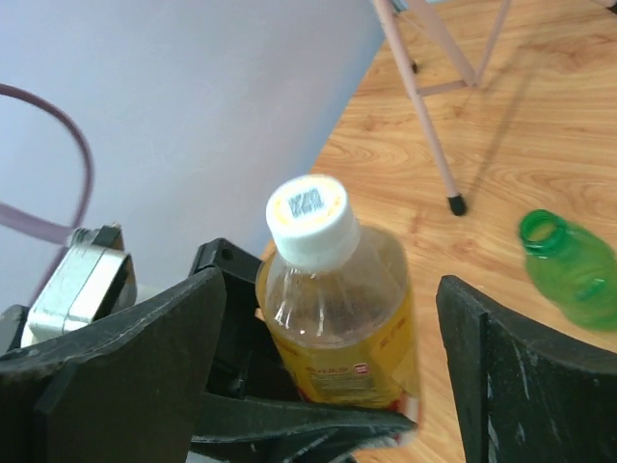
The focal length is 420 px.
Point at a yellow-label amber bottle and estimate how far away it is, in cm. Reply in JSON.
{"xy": [334, 289], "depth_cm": 15.4}
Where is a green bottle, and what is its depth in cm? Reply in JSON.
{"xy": [580, 279], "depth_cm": 27.9}
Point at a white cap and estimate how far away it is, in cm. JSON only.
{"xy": [308, 214], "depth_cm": 13.9}
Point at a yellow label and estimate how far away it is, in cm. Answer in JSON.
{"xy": [362, 375], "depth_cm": 17.7}
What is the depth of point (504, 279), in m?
0.437
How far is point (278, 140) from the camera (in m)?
0.794
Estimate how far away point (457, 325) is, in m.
0.118
